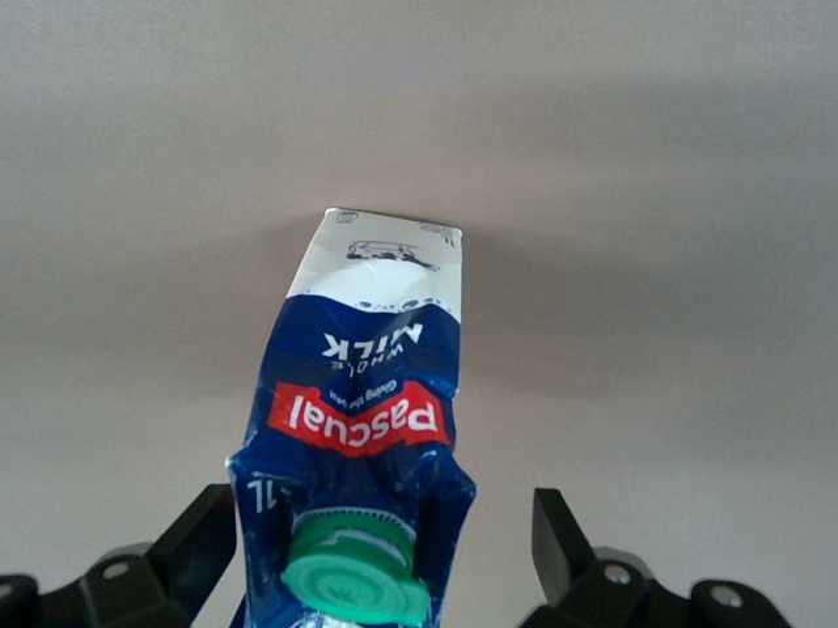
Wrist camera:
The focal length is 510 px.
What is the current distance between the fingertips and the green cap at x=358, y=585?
Distance is 49 millimetres.
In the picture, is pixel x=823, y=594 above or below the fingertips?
Pixel x=823, y=594 appears below the fingertips in the picture.
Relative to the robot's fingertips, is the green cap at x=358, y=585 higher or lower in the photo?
In the photo, the green cap at x=358, y=585 appears lower than the robot's fingertips.
